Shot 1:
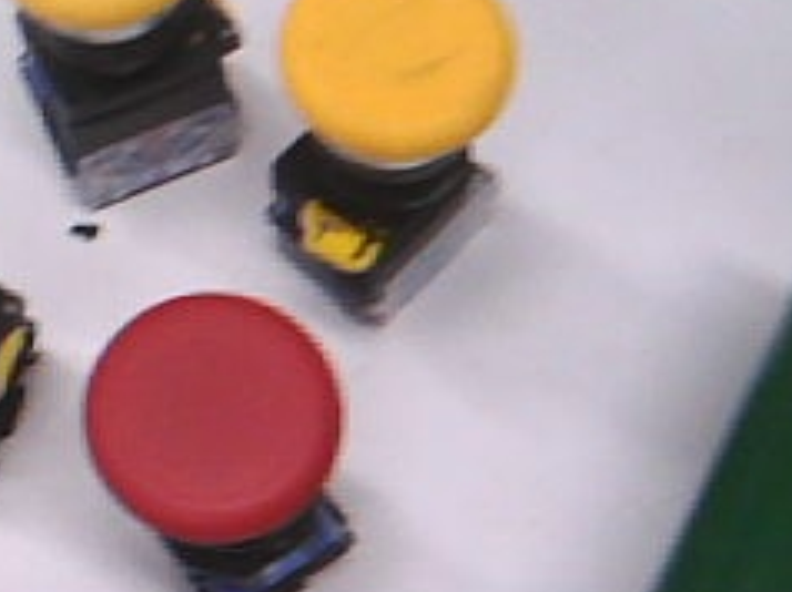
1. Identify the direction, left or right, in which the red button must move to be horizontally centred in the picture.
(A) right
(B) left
A
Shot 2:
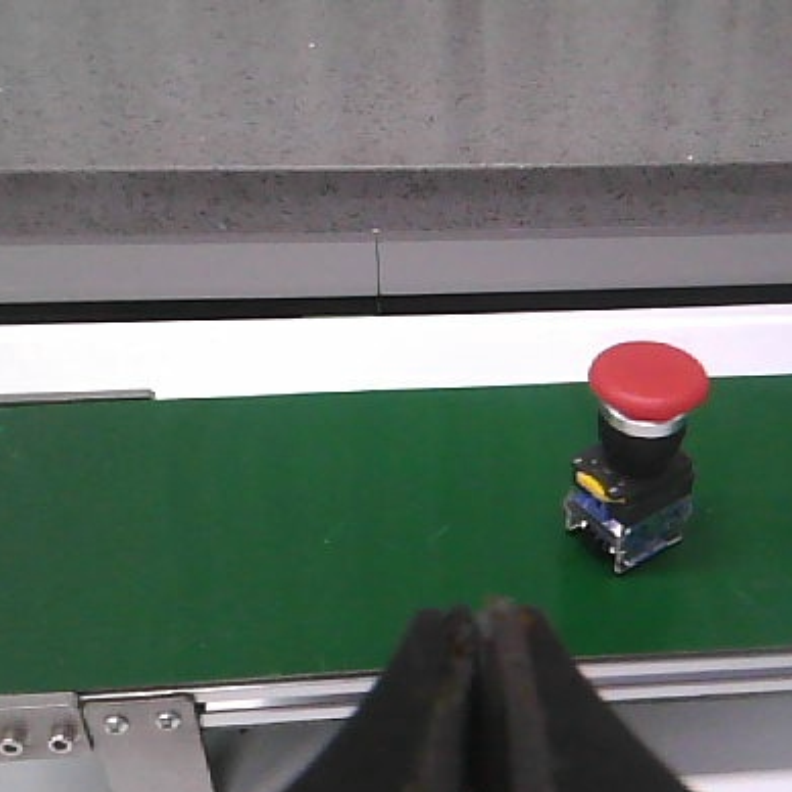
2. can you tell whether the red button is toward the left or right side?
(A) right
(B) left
A
